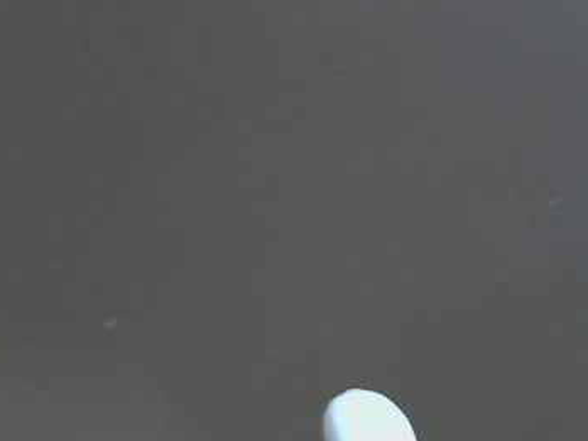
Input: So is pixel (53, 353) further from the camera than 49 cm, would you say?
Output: no
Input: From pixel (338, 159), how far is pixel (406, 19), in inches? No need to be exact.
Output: Roughly 2 in in a straight line.
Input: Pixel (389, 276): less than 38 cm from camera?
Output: yes
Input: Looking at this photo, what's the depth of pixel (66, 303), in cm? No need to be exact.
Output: Roughly 25 cm.
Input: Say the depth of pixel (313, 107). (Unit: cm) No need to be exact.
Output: Depth: 23 cm.
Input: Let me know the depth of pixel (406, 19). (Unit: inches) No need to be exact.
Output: Pixel (406, 19) sits about 9 in away.
